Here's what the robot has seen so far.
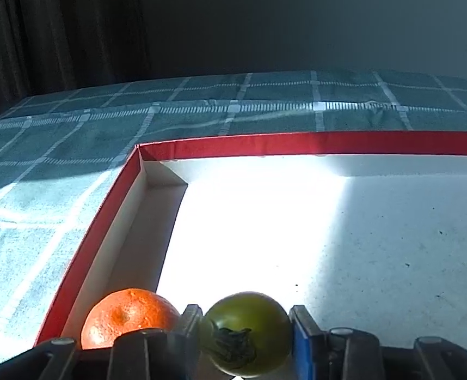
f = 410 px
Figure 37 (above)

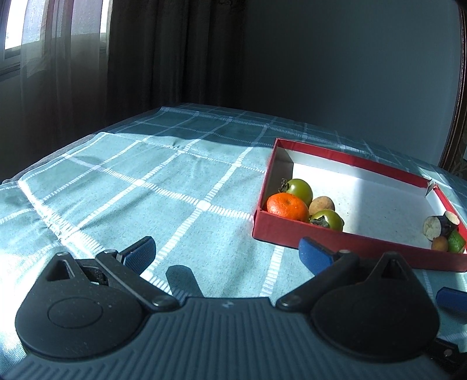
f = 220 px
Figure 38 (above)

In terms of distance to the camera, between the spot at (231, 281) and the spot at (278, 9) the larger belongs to the spot at (278, 9).
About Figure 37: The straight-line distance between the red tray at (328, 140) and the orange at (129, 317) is 19.2 centimeters.
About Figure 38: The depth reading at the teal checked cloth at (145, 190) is 24.3 centimeters.
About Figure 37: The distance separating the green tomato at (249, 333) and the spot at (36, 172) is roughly 30.0 centimeters.
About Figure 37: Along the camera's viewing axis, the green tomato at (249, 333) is 13.0 centimeters out.
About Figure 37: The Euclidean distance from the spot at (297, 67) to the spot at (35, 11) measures 72.7 centimeters.
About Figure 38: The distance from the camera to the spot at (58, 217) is 18.2 centimeters.
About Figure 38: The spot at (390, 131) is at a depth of 87.9 centimeters.
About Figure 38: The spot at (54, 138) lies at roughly 55.8 centimeters from the camera.
